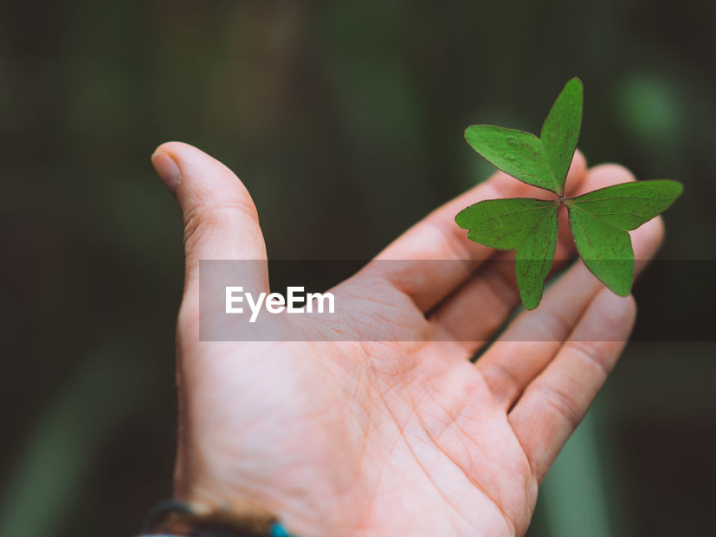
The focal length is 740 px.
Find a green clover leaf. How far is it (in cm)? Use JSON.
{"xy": [540, 217], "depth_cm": 19.5}
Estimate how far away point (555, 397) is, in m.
0.21
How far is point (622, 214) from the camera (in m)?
0.19
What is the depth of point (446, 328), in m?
0.23
